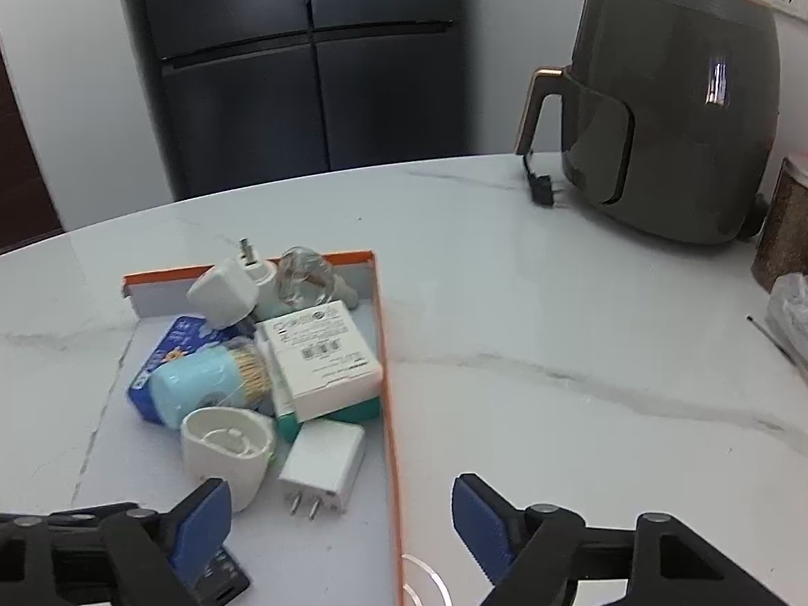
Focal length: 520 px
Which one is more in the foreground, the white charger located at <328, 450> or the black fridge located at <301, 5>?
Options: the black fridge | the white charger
the white charger
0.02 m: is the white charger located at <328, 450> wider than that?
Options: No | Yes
Yes
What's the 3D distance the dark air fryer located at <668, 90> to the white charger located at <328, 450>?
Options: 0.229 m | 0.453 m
0.453 m
